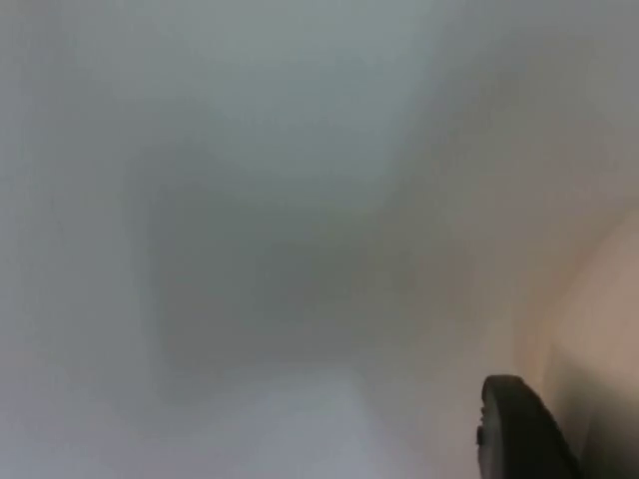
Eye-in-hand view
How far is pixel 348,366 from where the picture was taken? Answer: about 5.5 inches
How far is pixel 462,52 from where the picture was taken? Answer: about 4.9 inches
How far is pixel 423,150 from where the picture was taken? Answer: about 5.1 inches
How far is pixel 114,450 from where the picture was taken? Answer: about 4.9 inches
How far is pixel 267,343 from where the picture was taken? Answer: about 5.2 inches
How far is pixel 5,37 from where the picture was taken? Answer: about 4.1 inches
